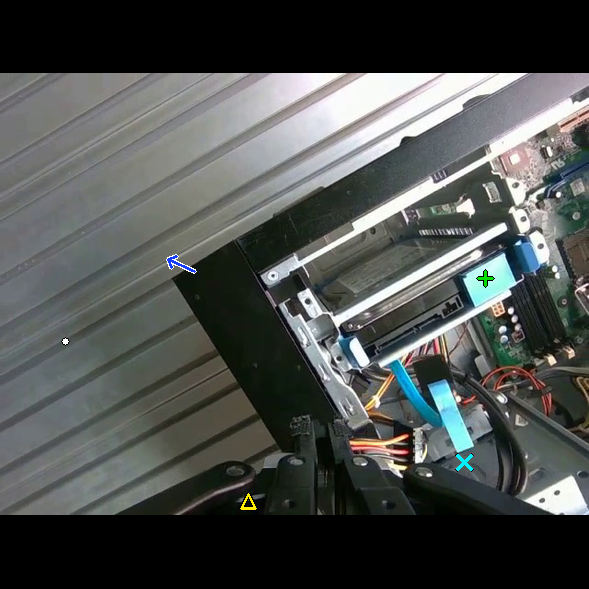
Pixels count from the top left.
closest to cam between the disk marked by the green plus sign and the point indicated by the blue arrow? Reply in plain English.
Looks like the disk marked by the green plus sign.

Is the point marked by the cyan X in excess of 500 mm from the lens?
no

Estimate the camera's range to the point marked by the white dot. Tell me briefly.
Maybe 354 mm.

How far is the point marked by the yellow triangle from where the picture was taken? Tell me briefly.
100 mm.

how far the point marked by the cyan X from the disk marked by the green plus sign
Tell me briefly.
Somewhere around 255 mm.

